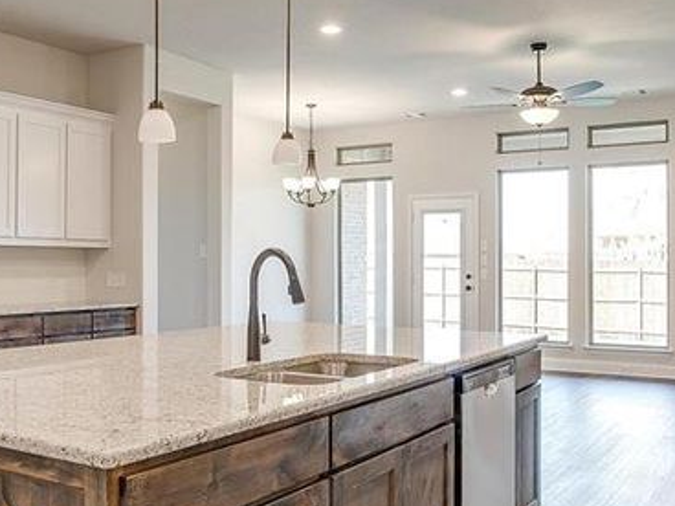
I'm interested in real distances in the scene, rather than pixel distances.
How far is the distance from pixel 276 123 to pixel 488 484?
7496 mm

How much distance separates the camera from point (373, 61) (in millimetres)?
7062

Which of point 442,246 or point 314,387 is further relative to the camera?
point 442,246

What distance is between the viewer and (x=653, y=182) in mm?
8922

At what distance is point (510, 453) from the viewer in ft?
11.2

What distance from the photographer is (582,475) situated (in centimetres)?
482

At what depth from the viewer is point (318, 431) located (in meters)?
2.09

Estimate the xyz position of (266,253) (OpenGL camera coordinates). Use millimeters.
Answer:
(-254, -3, -2843)

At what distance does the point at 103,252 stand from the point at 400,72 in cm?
311

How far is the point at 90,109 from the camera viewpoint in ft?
21.8

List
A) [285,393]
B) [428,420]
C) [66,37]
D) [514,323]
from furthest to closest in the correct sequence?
1. [514,323]
2. [66,37]
3. [428,420]
4. [285,393]

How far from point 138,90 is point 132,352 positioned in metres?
3.89

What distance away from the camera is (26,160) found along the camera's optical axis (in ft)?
19.1

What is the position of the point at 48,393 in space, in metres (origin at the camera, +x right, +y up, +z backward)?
(-0.74, -0.36, -2.03)

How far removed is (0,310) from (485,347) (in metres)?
3.40

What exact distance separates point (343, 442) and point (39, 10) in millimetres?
4407

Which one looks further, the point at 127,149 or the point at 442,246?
the point at 442,246

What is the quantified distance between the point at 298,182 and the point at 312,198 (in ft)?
7.78

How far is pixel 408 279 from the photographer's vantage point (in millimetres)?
10155

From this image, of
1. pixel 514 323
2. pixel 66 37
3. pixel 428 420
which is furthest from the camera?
pixel 514 323

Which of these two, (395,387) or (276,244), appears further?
(276,244)

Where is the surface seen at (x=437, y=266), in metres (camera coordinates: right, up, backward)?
(1.20, -0.17, -9.99)

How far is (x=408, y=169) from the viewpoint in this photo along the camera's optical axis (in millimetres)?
10159
